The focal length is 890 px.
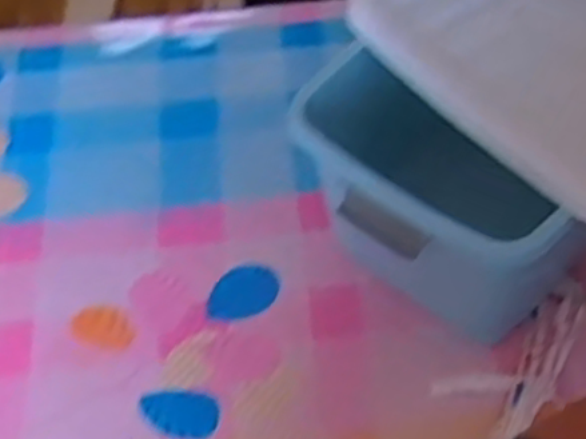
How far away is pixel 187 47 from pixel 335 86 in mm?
393

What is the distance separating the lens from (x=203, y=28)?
1.237 m

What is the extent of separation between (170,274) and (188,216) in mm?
77

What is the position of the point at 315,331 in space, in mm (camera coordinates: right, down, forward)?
(25, 122, 976)

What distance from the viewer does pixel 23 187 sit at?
1.127 metres

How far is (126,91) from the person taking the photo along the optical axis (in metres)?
1.215

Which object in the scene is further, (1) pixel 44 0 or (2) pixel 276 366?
(1) pixel 44 0

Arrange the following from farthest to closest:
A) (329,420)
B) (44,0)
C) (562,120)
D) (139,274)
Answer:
(44,0), (139,274), (329,420), (562,120)

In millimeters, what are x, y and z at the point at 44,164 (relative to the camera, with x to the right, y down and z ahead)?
(-302, -67, 1139)

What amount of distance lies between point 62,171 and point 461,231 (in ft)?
1.851

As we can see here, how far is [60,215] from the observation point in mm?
1104

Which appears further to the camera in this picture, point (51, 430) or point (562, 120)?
point (51, 430)

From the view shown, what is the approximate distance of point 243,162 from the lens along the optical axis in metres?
1.117

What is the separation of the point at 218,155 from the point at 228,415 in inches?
13.32

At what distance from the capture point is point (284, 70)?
1176mm

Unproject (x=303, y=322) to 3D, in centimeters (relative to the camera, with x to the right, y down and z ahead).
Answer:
(1.2, 11.3, 98.3)

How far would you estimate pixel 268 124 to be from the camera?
114.4 centimetres

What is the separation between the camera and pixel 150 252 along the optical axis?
1.061m

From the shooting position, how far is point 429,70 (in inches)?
32.98

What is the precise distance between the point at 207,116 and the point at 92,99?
0.573 feet

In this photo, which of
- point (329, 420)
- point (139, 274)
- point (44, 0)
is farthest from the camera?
point (44, 0)

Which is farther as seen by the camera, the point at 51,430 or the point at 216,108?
the point at 216,108

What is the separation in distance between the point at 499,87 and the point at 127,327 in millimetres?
483
